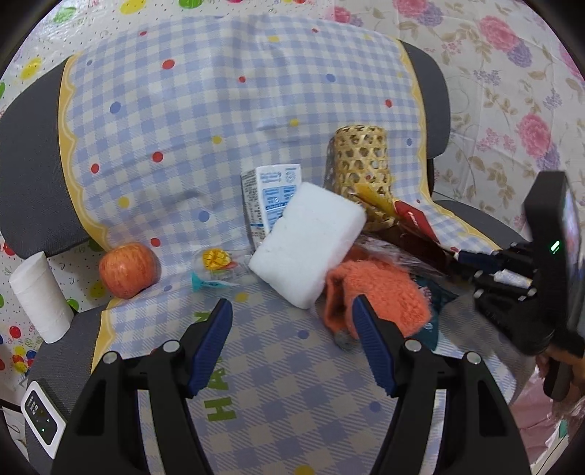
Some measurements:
[request] What gripper opening do I need for the white foam block at <320, 225>, in cm?
[reply] The white foam block at <320, 225>: about 7.0cm.
[request] I'm curious how long the white foam block at <320, 225> is. I need it in cm.
[reply] around 10.3cm
